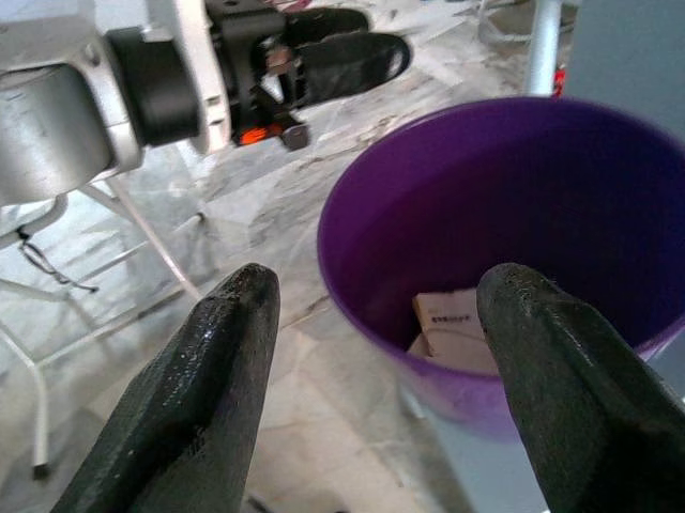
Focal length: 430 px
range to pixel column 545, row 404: 70 mm
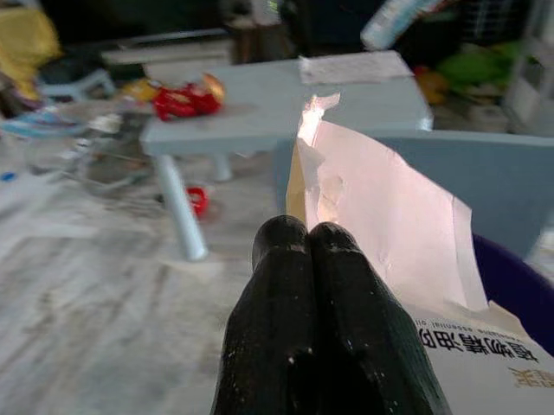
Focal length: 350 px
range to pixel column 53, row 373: 942 mm
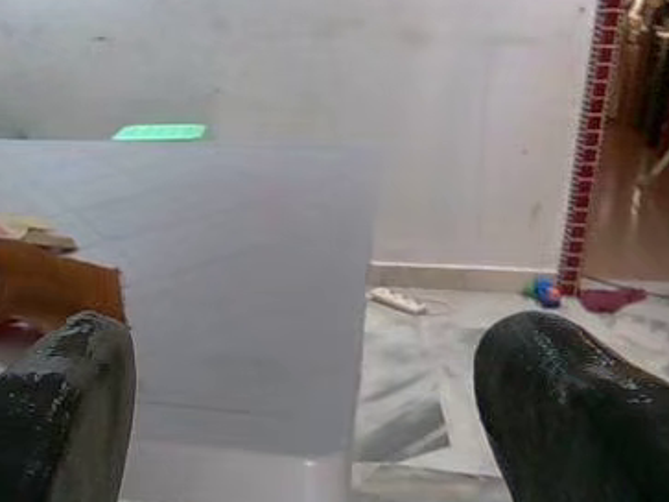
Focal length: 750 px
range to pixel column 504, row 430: 97 mm
